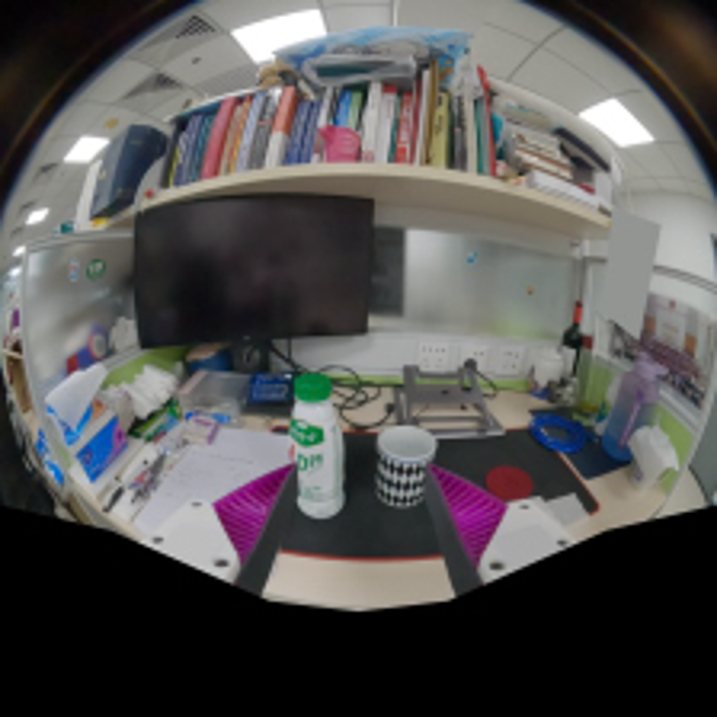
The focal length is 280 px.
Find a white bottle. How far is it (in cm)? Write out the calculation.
Pixel: (318, 452)
Endpoints: (297, 447), (342, 441)
Span in the image = sqrt((342 - 297)**2 + (447 - 441)**2) = 45 px
Real span ~ 4.9 cm
Depth = focal length * real span / span in the image = 280 * 4.9 / 45 = 30.5 cm
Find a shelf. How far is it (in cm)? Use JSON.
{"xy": [353, 187], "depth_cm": 48.1}
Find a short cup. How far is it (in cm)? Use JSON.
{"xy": [404, 468], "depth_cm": 32.9}
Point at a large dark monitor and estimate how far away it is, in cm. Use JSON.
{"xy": [254, 273], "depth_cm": 54.5}
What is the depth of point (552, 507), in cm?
29.9
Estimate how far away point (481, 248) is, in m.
0.646
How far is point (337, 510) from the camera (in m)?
0.334
